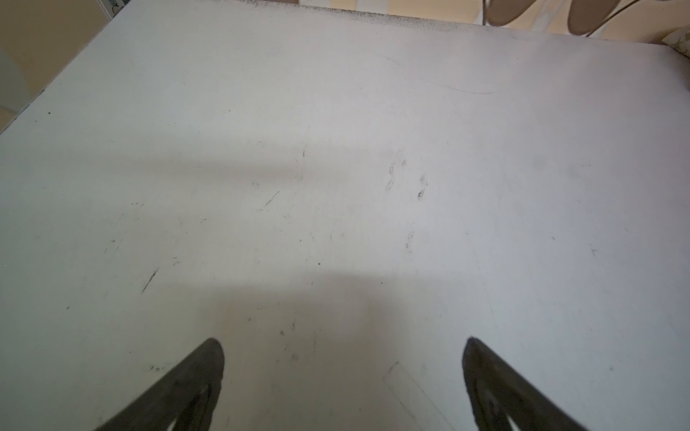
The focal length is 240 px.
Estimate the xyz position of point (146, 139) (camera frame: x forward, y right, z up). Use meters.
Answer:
(0.187, -0.154, 0.055)

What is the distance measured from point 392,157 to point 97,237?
0.674ft

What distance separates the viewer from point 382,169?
19.1cm

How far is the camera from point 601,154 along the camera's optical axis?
221mm

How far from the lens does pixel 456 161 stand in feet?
0.661

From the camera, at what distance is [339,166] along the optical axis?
0.189 metres

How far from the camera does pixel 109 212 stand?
0.155 m

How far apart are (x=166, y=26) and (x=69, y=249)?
9.87 inches

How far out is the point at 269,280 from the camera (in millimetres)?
143

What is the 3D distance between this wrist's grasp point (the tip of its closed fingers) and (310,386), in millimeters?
41

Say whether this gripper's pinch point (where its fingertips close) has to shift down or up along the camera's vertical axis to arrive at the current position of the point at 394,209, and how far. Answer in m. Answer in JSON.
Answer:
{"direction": "up", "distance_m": 0.054}

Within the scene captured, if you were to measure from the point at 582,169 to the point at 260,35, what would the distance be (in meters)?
0.346

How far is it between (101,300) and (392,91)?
26.5 centimetres

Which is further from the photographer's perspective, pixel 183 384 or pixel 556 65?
pixel 556 65

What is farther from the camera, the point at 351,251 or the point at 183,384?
the point at 351,251

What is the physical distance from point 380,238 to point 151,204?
0.507 feet

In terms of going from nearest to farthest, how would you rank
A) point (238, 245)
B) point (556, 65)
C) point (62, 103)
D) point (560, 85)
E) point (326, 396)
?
point (326, 396) < point (238, 245) < point (62, 103) < point (560, 85) < point (556, 65)

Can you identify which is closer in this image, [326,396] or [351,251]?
[326,396]

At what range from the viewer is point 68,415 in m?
0.106

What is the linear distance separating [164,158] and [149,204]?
38 mm

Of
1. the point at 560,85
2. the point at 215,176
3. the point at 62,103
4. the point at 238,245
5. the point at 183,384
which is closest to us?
the point at 183,384

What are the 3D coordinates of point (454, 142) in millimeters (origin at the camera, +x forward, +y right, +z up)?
(212, 97, 60)

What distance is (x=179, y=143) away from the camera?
0.187 meters

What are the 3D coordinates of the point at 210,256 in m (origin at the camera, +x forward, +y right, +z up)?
(0.147, -0.082, -0.024)

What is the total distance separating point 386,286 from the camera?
0.146 meters

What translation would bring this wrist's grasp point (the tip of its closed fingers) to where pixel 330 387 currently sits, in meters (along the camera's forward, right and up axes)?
(0.025, -0.006, -0.029)

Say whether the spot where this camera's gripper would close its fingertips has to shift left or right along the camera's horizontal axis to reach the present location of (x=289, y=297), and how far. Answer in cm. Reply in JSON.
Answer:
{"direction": "left", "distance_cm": 3.1}
